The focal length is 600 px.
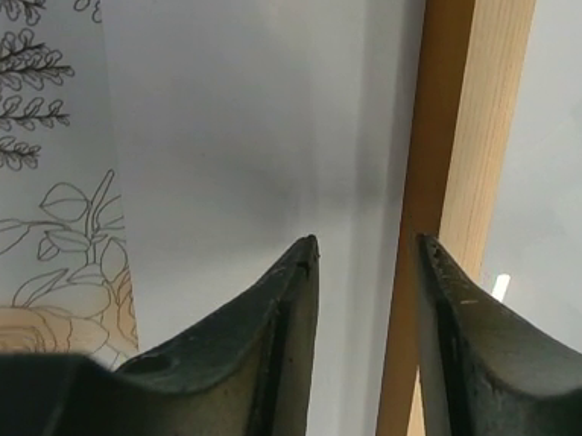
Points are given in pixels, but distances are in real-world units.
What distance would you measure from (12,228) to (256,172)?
0.052 metres

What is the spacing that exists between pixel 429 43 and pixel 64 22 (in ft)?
0.248

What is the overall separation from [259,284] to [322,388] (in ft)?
0.313

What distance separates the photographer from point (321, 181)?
5.89 inches

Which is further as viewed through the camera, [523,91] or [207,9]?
[523,91]

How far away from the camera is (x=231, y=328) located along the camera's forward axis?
0.091 meters

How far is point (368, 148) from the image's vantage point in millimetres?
148

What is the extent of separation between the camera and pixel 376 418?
0.704ft

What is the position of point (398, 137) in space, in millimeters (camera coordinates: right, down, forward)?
(27, -20, 148)

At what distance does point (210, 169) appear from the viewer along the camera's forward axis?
13.9 centimetres

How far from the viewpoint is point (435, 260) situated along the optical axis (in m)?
0.121

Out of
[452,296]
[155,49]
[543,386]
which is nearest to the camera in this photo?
[543,386]

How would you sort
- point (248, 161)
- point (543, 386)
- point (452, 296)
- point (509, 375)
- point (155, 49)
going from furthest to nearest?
point (248, 161), point (155, 49), point (452, 296), point (509, 375), point (543, 386)

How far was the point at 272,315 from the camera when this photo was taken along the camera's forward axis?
9.6 centimetres

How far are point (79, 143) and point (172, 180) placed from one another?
21 mm

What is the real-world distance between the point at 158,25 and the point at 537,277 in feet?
0.490

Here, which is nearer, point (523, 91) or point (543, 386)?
point (543, 386)

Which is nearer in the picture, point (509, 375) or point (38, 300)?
point (509, 375)

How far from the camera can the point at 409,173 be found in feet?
0.504

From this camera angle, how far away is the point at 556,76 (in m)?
0.151

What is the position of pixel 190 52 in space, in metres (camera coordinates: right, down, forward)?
(-0.020, -0.034, 0.122)

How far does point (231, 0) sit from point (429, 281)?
6.7 cm

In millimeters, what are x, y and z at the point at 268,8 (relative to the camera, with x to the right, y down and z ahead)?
(-5, -43, 121)
